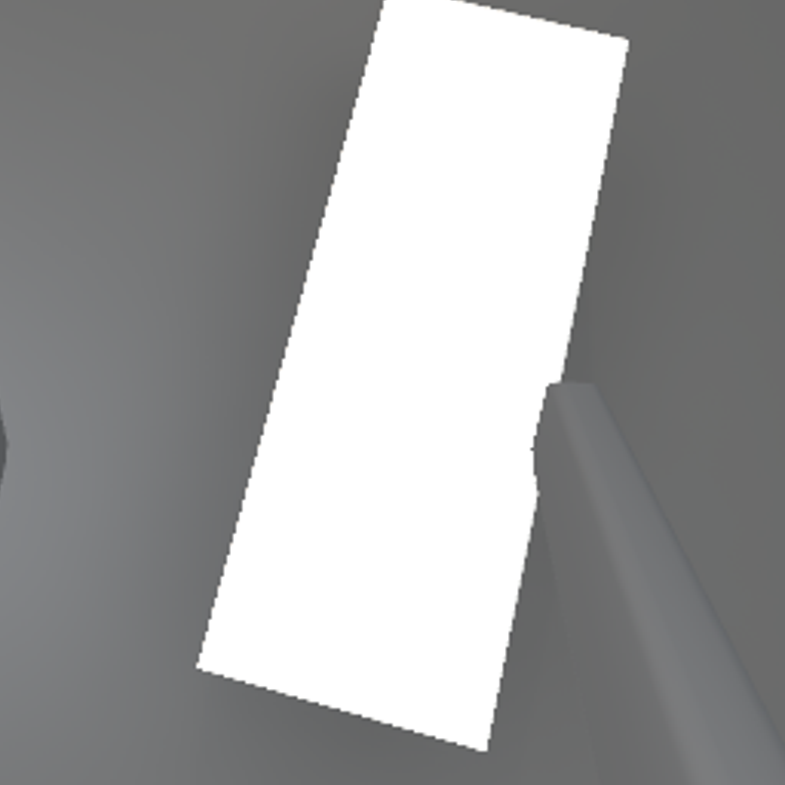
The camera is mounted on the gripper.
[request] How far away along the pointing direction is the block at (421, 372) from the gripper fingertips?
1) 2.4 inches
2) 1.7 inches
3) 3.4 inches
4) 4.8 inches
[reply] 1
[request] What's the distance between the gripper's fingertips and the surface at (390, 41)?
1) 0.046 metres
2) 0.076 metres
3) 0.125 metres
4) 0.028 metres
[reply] 3
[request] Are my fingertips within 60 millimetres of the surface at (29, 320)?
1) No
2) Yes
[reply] 1
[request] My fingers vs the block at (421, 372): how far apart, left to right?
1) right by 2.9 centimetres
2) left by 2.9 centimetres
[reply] 1
